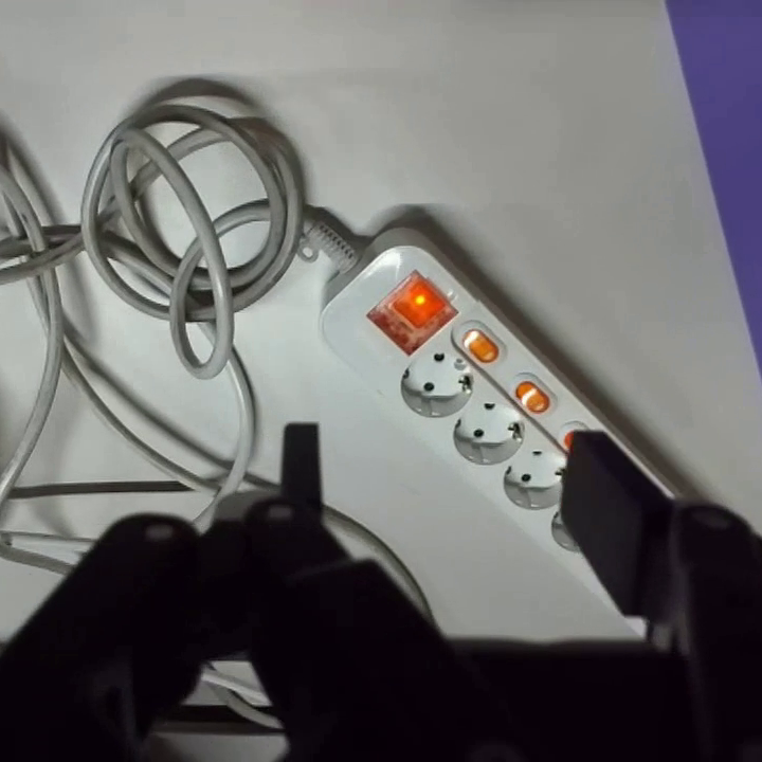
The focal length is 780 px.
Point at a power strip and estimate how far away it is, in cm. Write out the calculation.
Pixel: (474, 389)
Opposite edges: (449, 466), (550, 363)
Apparent size = sqrt((550 - 449)^2 + (466 - 363)^2) = 144 px
Real size: about 8.1 cm
Distance = focal length * real size / apparent size = 780 * 8.1 / 144 = 43.9 cm
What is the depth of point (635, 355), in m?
0.44
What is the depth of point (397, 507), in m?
0.50
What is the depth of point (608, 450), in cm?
15.3
